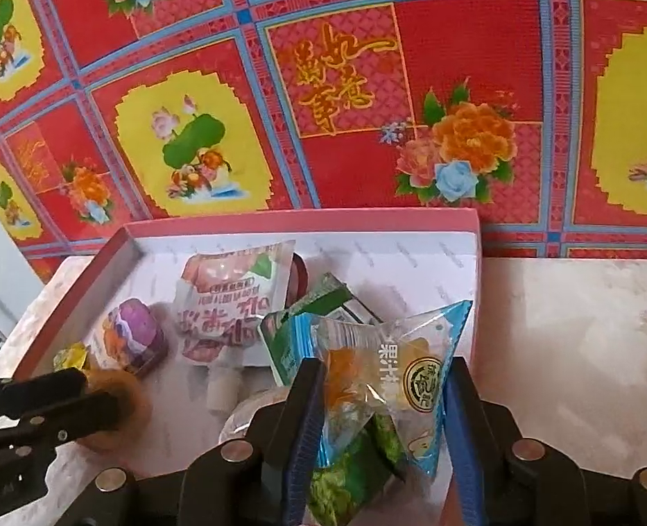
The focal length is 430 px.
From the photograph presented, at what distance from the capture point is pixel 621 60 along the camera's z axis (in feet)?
0.451

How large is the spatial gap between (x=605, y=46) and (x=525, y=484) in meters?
0.175

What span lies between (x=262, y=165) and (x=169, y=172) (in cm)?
7.6

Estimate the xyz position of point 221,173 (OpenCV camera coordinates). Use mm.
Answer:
(-67, -57, 265)

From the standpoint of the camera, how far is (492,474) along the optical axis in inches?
2.69

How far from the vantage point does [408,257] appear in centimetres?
24.9

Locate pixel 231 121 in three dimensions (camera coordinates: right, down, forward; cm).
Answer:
(-5.5, -8.1, 23.6)

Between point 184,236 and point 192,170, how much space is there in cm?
6.0

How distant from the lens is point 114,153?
0.282 meters

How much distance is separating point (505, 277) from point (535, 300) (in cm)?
2.5

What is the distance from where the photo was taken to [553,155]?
18.6 centimetres

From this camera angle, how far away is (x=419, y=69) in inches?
7.12

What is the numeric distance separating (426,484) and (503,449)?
3.62 inches

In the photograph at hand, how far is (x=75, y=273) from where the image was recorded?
363 mm

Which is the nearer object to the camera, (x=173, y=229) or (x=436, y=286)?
(x=436, y=286)

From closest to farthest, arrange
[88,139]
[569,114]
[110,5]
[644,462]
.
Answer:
[644,462], [569,114], [110,5], [88,139]

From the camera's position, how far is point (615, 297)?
184 millimetres

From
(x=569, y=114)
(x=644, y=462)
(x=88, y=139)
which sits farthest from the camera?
(x=88, y=139)

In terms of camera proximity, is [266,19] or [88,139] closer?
[266,19]

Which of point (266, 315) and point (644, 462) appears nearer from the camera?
point (644, 462)

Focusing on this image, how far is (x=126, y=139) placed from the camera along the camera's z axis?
269 millimetres

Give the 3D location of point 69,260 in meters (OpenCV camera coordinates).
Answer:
(-0.268, -0.002, 0.390)

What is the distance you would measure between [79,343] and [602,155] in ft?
1.144
